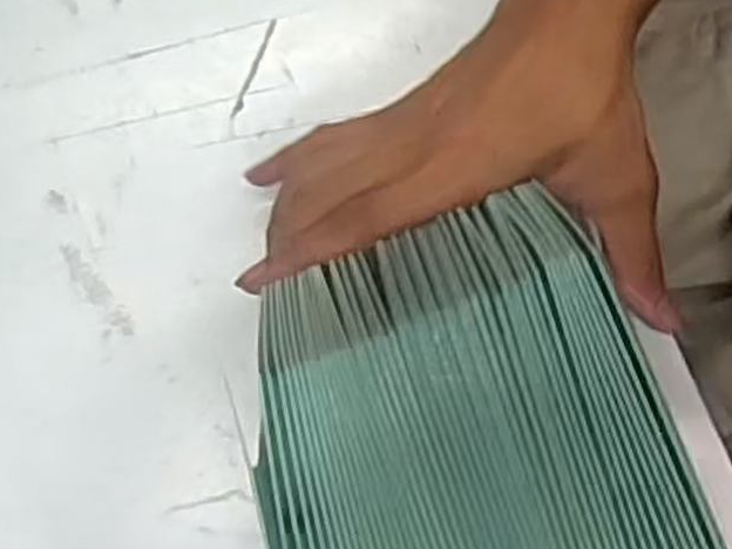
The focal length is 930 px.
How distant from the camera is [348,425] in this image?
0.302 metres

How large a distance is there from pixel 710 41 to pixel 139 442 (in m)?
0.344

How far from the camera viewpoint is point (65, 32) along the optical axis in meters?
0.444

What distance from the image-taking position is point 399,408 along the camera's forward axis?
304mm

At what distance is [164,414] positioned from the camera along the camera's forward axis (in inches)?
15.90

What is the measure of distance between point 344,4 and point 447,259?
180 millimetres

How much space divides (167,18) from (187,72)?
0.099 ft

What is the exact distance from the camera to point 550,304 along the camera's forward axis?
309mm

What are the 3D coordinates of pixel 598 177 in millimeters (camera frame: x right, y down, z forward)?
(83, -35, 334)

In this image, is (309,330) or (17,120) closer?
(309,330)

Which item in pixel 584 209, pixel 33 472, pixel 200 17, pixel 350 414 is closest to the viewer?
pixel 350 414

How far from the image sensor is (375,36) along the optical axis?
1.432 feet

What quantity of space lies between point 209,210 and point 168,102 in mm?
55

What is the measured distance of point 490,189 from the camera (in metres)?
0.322

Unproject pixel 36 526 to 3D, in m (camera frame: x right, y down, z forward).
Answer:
(-0.138, 0.106, 0.392)

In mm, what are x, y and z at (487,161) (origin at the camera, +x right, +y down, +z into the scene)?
(42, -39, 324)

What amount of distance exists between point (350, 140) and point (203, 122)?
95 millimetres

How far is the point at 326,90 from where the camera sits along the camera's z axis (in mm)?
433

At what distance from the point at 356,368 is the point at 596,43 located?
0.146 m

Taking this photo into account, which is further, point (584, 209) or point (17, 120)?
point (17, 120)

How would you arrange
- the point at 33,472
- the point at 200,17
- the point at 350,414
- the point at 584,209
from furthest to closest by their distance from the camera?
the point at 200,17, the point at 33,472, the point at 584,209, the point at 350,414

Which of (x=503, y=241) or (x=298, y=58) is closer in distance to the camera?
(x=503, y=241)

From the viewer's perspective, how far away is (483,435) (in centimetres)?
30.4
